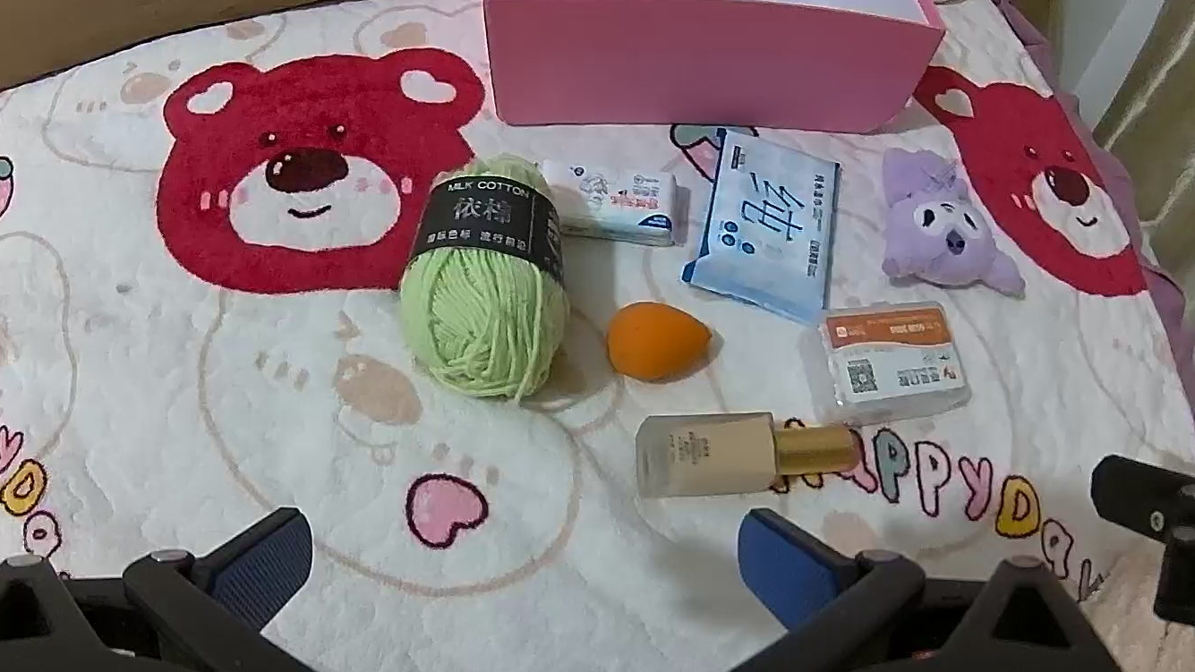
Thinking about their actual sizes, which is smaller, the green yarn ball seen at x=481, y=295 or the orange teardrop sponge seen at x=657, y=340? Format: JSON
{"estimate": "orange teardrop sponge"}
Regarding the picture, is the green yarn ball seen at x=481, y=295 down or up from the empty pink cardboard box seen at x=700, y=58? Format: JSON
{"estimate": "down"}
Seen in the photo, is the empty pink cardboard box seen at x=700, y=58 positioned left or right of the green yarn ball seen at x=481, y=295? Format: JSON
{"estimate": "right"}
